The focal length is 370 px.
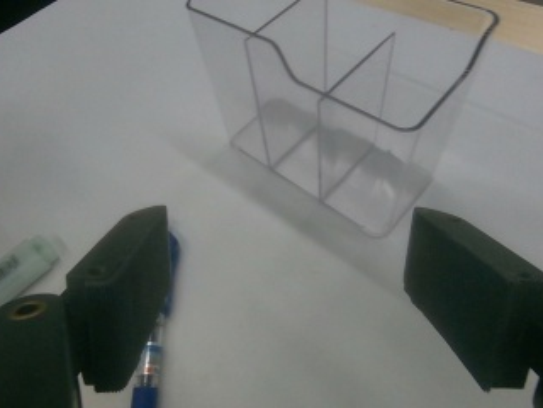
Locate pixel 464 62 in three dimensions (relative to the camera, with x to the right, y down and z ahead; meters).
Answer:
(0.083, -0.061, 0.163)

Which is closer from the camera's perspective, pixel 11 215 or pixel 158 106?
pixel 11 215

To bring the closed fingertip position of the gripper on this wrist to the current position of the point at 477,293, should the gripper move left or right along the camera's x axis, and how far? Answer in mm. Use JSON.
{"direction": "right", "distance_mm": 38}

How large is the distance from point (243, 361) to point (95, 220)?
0.136 meters

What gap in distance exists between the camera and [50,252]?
0.721 feet

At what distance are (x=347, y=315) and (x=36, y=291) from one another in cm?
18.2

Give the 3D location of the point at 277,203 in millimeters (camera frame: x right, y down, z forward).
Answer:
(3, -1, 233)

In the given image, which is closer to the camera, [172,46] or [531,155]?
[531,155]

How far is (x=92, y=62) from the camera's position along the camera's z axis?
0.341 meters

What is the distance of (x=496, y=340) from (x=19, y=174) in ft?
1.025

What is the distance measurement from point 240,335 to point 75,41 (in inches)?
13.53

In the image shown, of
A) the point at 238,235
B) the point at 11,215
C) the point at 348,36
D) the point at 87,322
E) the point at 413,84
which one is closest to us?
the point at 87,322

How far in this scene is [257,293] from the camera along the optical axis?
0.202 meters

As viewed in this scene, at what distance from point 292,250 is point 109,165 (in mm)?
152

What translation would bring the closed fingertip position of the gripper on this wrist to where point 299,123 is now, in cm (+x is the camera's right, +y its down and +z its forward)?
(1.0, -4.6, 6.9)

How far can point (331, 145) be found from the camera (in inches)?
6.94

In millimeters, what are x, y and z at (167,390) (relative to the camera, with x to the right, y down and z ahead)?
(-52, 92, 179)

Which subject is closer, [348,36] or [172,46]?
[348,36]

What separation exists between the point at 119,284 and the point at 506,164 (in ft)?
0.788

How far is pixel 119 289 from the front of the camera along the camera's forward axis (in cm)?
6.5

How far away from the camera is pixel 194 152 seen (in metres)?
0.264

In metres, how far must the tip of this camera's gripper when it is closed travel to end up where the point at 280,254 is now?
0.103

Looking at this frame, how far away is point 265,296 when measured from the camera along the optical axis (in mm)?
200

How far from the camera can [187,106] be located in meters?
0.292

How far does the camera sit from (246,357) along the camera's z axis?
18.4 cm

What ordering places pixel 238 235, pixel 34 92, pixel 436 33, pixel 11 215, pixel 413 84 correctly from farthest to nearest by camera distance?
1. pixel 34 92
2. pixel 11 215
3. pixel 238 235
4. pixel 413 84
5. pixel 436 33

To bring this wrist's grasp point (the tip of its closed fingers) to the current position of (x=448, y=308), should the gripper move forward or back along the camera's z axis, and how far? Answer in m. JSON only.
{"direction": "back", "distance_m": 0.029}
